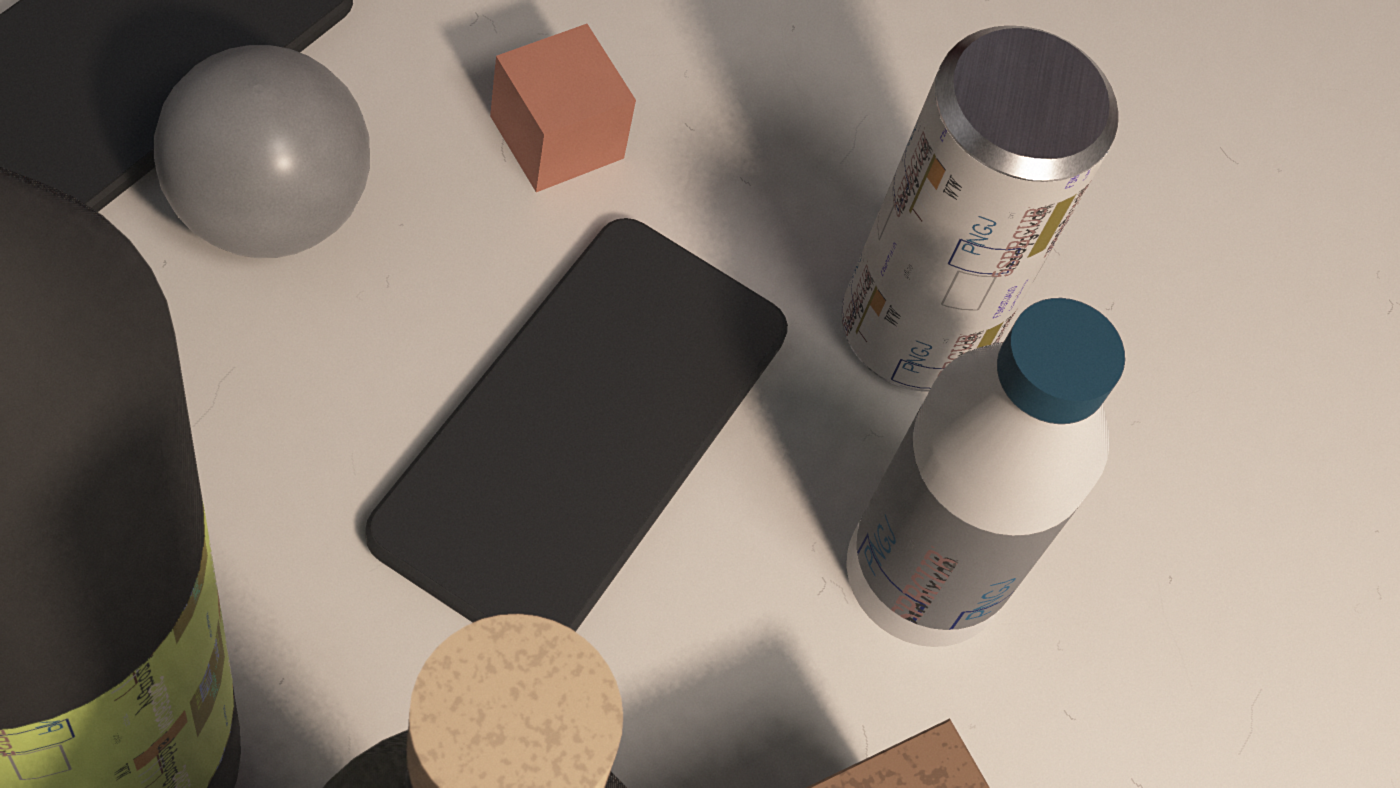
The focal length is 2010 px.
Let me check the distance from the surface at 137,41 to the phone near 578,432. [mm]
204 millimetres
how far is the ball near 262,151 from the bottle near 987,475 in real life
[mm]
238 millimetres
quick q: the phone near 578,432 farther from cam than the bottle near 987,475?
yes
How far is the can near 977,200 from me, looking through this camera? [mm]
566 millimetres
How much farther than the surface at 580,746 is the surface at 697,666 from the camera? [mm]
329 millimetres
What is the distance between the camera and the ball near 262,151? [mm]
601 millimetres
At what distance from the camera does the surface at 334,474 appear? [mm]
622 millimetres
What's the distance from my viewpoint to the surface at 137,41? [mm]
675 millimetres
